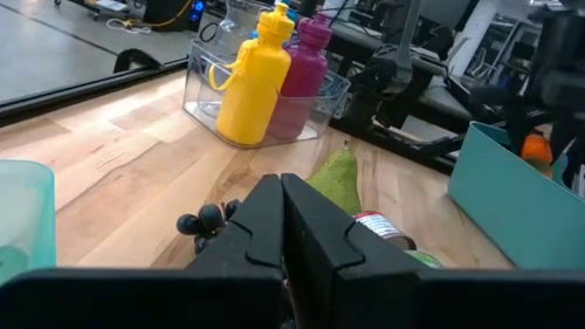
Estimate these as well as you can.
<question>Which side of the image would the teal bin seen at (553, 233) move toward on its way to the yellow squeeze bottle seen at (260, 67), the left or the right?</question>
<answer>Left.</answer>
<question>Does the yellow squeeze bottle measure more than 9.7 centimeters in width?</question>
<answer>Nope.</answer>
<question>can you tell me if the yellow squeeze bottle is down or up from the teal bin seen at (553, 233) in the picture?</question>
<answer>Up.</answer>
